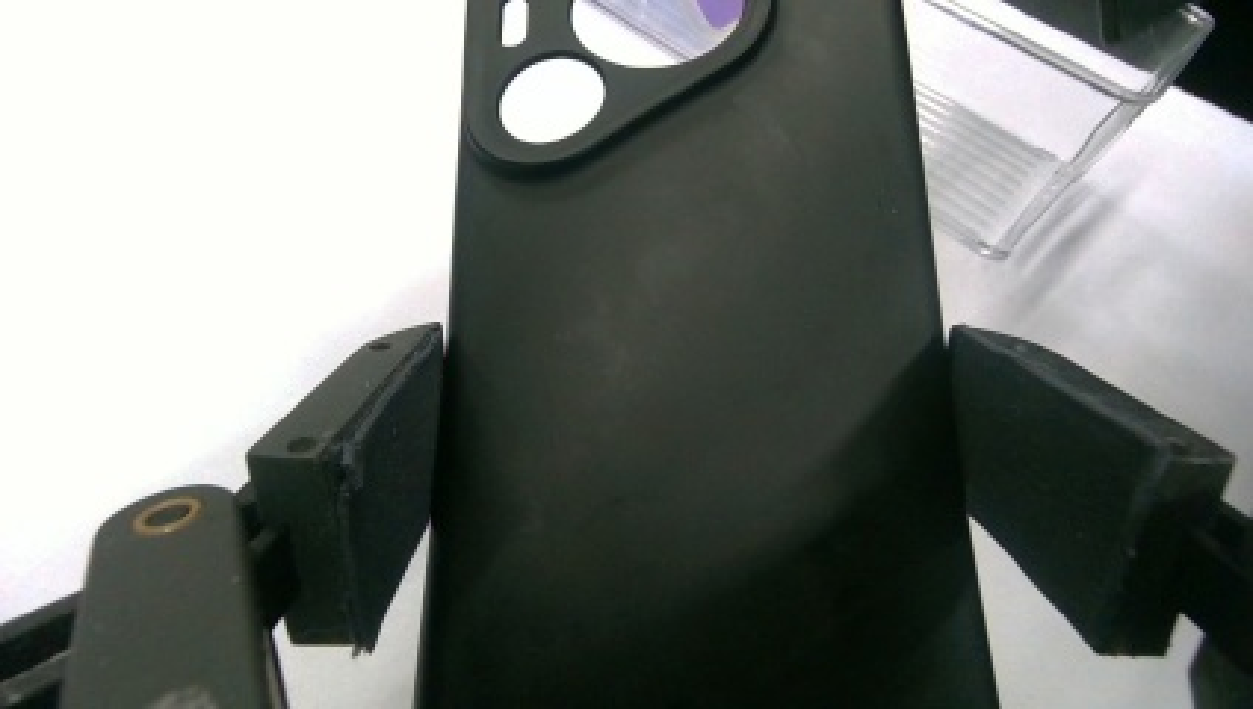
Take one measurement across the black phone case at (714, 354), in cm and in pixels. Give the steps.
Actual size ≈ 6.8 cm
Endpoints: (447, 354), (944, 354)
Apparent size = 944 − 447 = 497 px
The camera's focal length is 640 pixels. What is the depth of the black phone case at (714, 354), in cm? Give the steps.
Depth = focal length × actual size ÷ apparent size = 640 × 6.8 ÷ 497 = 8.8 cm
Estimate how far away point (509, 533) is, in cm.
8.2
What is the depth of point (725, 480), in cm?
8.2
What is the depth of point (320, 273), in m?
0.200
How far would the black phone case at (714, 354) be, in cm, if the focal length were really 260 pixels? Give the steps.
Depth = focal length × actual size ÷ apparent size = 260 × 6.8 ÷ 497 = 3.6 cm
